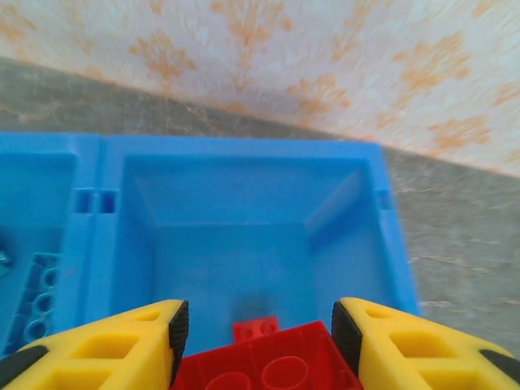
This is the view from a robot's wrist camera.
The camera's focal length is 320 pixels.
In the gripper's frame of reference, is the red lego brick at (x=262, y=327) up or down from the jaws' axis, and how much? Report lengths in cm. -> Move 11.1 cm down.
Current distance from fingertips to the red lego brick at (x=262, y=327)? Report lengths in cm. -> Distance is 14.5 cm.
